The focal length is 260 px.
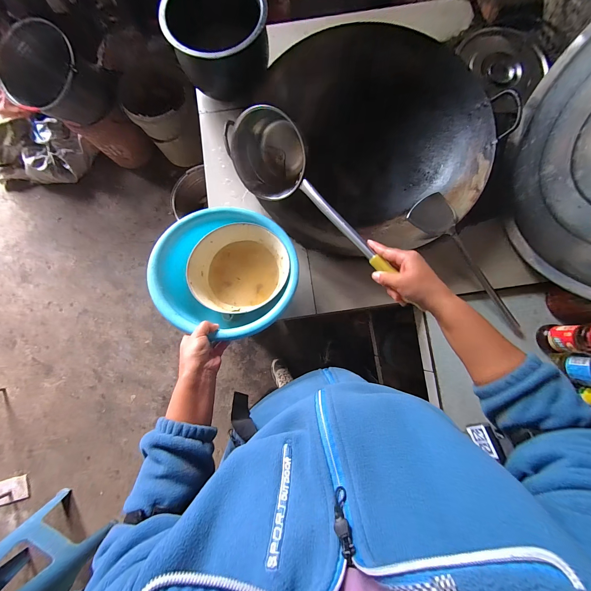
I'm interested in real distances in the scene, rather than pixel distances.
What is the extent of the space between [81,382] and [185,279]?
1377 millimetres

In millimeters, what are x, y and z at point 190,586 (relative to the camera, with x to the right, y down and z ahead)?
(-53, 146, 129)

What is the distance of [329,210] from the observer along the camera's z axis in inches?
18.34

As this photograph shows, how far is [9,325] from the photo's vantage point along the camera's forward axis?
148.4cm

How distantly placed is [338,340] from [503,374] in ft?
3.299

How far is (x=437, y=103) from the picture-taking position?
0.678 metres

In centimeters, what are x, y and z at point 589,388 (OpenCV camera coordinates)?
(64.2, 20.3, 56.2)

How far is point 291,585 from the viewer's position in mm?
167

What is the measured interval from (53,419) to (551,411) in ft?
6.557

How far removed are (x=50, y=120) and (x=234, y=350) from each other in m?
1.623

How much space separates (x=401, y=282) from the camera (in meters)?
0.379

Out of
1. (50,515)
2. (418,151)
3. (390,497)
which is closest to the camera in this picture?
(390,497)

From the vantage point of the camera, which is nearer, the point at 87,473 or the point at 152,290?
the point at 152,290

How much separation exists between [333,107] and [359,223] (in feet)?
1.049

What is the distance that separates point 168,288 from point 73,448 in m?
1.499

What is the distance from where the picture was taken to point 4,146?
4.947 ft

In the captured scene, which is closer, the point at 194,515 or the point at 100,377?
the point at 194,515

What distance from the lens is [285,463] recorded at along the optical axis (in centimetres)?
25.5

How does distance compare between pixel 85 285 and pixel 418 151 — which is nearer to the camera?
pixel 418 151

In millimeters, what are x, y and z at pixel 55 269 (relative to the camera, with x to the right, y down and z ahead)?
(-1413, -153, 1517)

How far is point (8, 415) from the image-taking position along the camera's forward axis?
4.565ft

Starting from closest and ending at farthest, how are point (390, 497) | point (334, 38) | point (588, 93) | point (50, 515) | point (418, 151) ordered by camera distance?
point (390, 497)
point (588, 93)
point (334, 38)
point (418, 151)
point (50, 515)

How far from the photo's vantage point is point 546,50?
2.186 ft
